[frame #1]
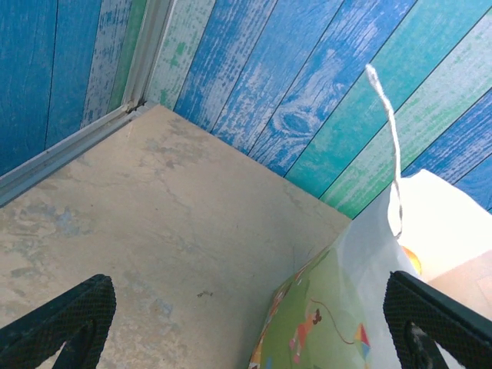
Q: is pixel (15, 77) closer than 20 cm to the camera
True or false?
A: false
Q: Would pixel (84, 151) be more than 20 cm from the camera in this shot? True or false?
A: true
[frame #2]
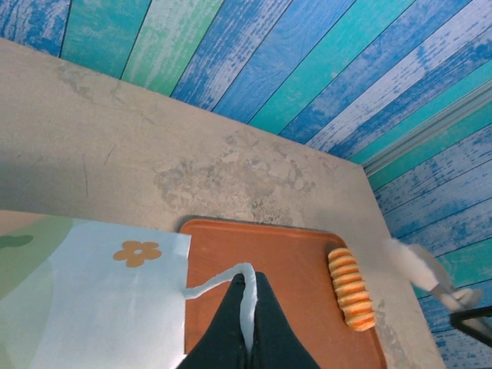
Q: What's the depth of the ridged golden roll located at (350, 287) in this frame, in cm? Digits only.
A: 52.9
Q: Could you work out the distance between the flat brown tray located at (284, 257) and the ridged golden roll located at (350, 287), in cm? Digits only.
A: 13.1
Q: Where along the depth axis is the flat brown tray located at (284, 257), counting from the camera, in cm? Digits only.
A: 52.1
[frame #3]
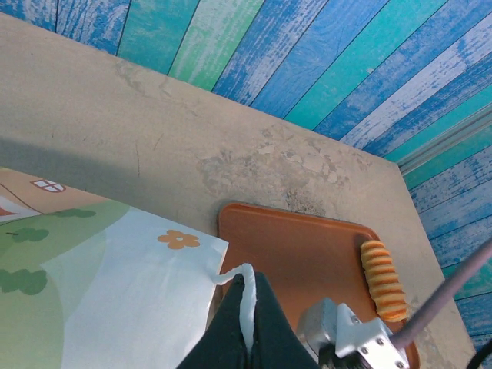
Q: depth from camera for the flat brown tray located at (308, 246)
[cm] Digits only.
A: 52.7
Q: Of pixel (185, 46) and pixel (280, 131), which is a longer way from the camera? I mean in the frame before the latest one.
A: pixel (280, 131)
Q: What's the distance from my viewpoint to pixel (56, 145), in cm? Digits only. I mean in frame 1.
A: 47.9
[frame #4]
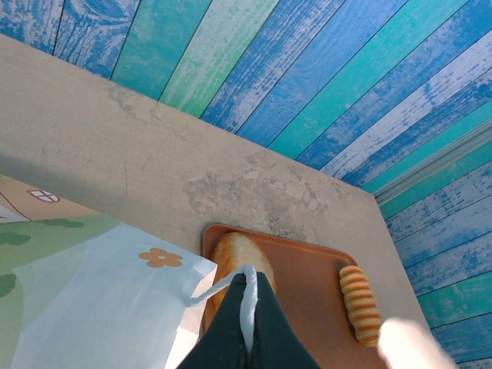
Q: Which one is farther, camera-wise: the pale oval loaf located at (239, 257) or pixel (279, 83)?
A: pixel (279, 83)
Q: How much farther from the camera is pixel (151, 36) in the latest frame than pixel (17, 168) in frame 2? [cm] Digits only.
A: 16.3
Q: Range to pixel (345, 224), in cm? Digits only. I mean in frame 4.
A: 74.7
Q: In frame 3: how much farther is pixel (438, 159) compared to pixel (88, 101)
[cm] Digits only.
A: 41.1
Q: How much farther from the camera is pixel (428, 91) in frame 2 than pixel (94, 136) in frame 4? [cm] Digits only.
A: 25.6
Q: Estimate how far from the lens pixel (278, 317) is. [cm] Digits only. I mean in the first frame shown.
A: 29.8
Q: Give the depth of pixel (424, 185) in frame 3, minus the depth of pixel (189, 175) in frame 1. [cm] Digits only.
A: 34.8
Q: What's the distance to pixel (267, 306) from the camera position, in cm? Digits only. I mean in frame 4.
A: 7.0
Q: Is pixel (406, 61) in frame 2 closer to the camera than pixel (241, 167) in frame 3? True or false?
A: false
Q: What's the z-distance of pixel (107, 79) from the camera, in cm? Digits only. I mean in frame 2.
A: 49.3
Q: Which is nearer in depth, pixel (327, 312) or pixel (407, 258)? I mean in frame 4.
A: pixel (327, 312)
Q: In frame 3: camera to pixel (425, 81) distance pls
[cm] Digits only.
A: 67.0
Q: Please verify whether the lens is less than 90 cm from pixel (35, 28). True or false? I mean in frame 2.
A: true
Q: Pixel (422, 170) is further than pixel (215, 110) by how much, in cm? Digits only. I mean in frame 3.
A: 30.7
